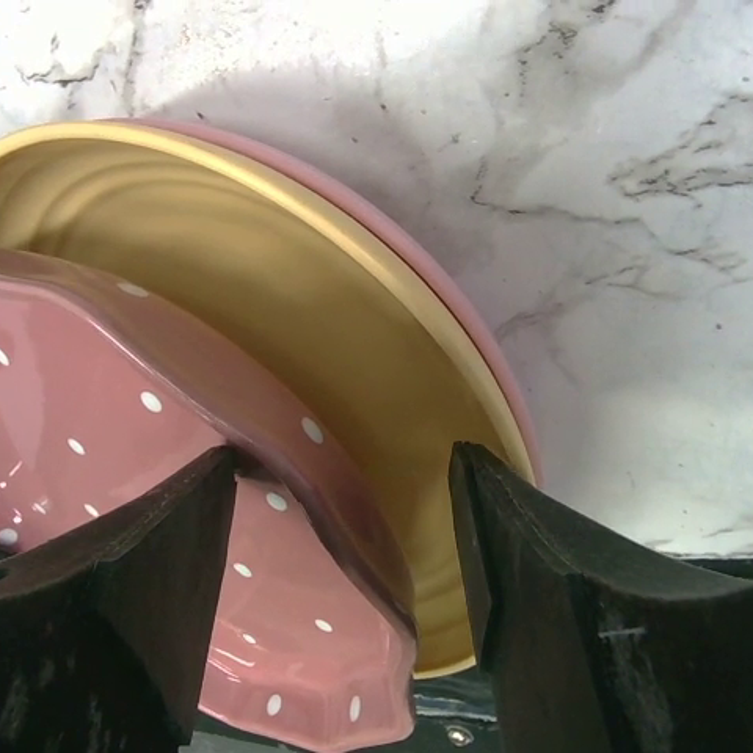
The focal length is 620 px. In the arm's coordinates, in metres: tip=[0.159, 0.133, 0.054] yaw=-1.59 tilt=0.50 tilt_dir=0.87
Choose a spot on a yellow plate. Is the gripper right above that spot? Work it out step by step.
Yellow plate: at (165, 210)
Going straight down, the gripper lands at: (389, 400)
Error right in the image: about -0.060 m
Error up in the image: about 0.050 m
Image right, in the arm's axes = (cos(yaw), sin(yaw)) = (cos(-1.59), sin(-1.59)) = (-0.019, -1.000)
Image up, in the arm's axes = (-sin(yaw), cos(yaw)) = (1.000, -0.019)
Move = error right * image right + error up * image up = -0.060 * (-0.019, -1.000) + 0.050 * (1.000, -0.019) = (0.051, 0.059) m
Target = tip + move = (0.159, 0.133) + (0.051, 0.059) = (0.210, 0.192) m
Length of the move = sqrt(0.051^2 + 0.059^2) = 0.078 m
Lined up (within 0.02 m)? 0.078 >= 0.02, so no
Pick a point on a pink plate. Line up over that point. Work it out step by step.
Pink plate: at (43, 391)
Going straight down, the gripper lands at: (389, 400)
Error right in the image: about -0.096 m
Error up in the image: about 0.000 m
Image right, in the arm's axes = (cos(yaw), sin(yaw)) = (cos(-1.59), sin(-1.59)) = (-0.019, -1.000)
Image up, in the arm's axes = (-sin(yaw), cos(yaw)) = (1.000, -0.019)
Move = error right * image right + error up * image up = -0.096 * (-0.019, -1.000) + 0.000 * (1.000, -0.019) = (0.002, 0.096) m
Target = tip + move = (0.159, 0.133) + (0.002, 0.096) = (0.161, 0.229) m
Length of the move = sqrt(0.002^2 + 0.096^2) = 0.096 m
Lined up before the move (within 0.02 m)? 0.096 >= 0.02, so no
